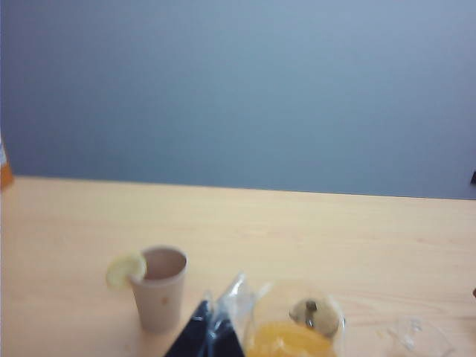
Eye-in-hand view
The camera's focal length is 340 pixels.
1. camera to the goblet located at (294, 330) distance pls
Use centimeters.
Roughly 27.9 centimeters.
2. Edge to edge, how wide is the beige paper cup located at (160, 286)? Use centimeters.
Best guess: 6.3 centimeters.
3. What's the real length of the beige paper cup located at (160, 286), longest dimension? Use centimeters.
It's about 10.9 centimeters long.
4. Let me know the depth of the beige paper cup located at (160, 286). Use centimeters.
About 40.5 centimeters.
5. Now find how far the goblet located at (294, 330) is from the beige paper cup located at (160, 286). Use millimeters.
That's roughly 190 millimeters.
